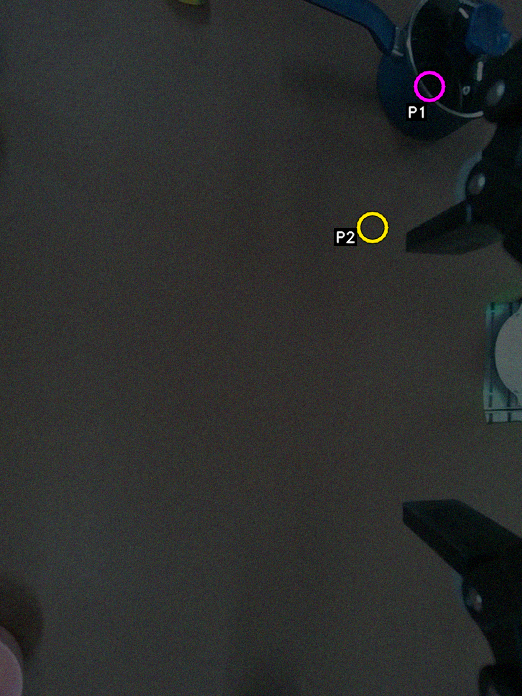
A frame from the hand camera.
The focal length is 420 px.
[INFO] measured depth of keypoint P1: 0.551 m
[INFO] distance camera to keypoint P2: 0.615 m
